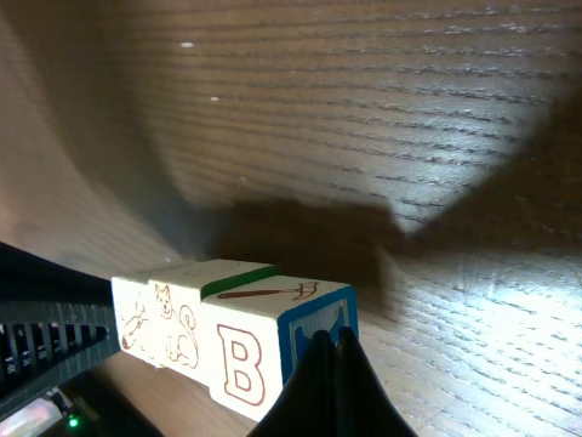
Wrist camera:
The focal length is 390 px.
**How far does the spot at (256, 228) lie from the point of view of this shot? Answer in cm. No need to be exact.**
Approx. 14 cm

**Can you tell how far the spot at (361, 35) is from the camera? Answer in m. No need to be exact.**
Approx. 0.08 m

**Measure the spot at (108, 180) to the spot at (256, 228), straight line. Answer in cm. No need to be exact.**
Approx. 10 cm

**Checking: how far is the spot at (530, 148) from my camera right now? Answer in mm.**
Approx. 71 mm

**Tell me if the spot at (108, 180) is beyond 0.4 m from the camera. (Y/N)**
N

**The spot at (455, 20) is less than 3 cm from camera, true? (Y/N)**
N

